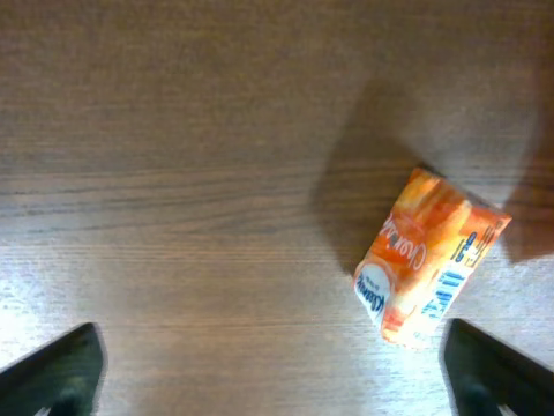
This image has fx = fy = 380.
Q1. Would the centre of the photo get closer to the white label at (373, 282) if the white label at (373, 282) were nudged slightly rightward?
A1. No.

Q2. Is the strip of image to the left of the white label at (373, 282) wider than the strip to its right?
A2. Yes.

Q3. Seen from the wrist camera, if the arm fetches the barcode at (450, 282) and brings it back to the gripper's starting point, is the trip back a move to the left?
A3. Yes.

